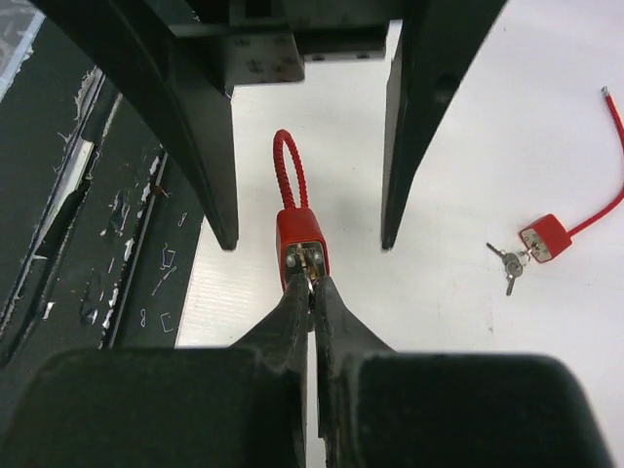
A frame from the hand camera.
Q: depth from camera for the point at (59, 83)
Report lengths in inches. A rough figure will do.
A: About 12 inches.
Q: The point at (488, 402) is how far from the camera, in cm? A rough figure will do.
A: About 3 centimetres.
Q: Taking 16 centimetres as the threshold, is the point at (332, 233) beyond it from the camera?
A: Yes.
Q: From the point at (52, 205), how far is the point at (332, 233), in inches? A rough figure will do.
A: About 8 inches.
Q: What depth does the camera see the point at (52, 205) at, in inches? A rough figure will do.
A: About 10 inches.
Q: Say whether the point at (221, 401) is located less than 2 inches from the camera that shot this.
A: Yes.
